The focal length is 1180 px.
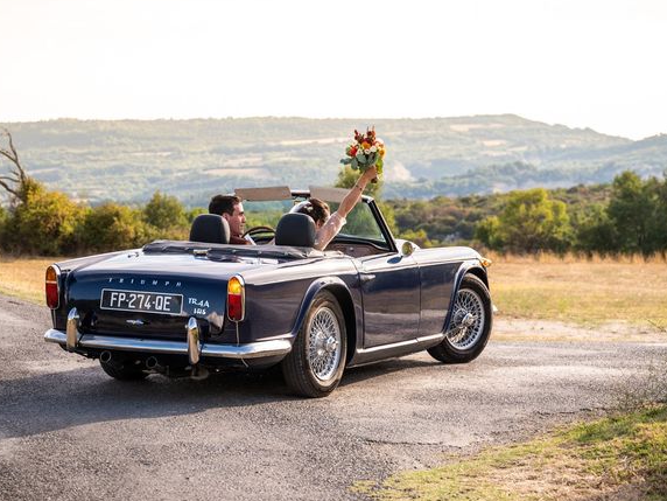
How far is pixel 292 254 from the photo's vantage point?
29.3 feet

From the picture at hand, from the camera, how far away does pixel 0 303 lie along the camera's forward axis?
19.9 meters

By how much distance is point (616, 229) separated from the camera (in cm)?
6131

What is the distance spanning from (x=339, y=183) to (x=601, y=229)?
1523cm

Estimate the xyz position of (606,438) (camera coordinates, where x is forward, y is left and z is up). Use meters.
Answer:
(7.28, -1.69, -1.16)

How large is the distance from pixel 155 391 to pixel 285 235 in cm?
157

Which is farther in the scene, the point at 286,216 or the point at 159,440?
the point at 286,216

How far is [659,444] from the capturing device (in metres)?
6.74

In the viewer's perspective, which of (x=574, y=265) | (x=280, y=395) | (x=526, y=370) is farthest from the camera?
(x=574, y=265)

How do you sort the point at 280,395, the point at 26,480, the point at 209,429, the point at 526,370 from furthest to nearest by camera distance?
the point at 526,370 → the point at 280,395 → the point at 209,429 → the point at 26,480

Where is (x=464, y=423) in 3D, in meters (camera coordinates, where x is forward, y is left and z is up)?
(8.12, -0.91, -1.19)

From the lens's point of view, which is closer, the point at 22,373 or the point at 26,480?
the point at 26,480

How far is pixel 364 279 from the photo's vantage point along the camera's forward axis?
9.38m

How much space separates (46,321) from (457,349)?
23.2ft

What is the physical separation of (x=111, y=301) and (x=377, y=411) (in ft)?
6.81

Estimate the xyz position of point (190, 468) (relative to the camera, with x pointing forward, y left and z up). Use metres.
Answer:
(6.53, 0.79, -1.21)

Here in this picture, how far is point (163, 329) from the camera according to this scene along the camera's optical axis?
328 inches

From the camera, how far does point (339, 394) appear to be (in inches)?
361

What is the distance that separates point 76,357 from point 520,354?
4.59 meters

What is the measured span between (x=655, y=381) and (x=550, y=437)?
2.59 metres

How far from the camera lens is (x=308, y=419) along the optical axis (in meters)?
7.96

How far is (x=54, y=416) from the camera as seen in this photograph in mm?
7994
